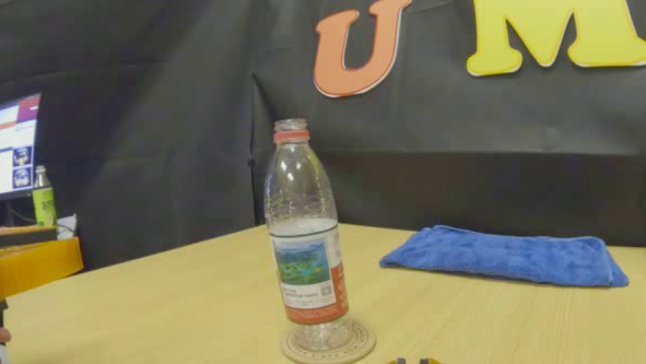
Q1. Distance from the spot at pixel [505, 209] to the spot at pixel [620, 101]?
A: 0.144 m B: 0.067 m C: 0.313 m
A1. C: 0.313 m

Q2. Would you say the spot at pixel [564, 138] lies more than 0.3 m from where the camera is?
A: Yes B: No
A2. A: Yes

Q3. The spot at pixel [235, 188] or the spot at pixel [474, 108], which one's closer?
A: the spot at pixel [474, 108] B: the spot at pixel [235, 188]
A3. A: the spot at pixel [474, 108]

Q4. What distance separates the spot at pixel [348, 142] from the camera?
A: 0.851 m B: 0.458 m
A4. A: 0.851 m

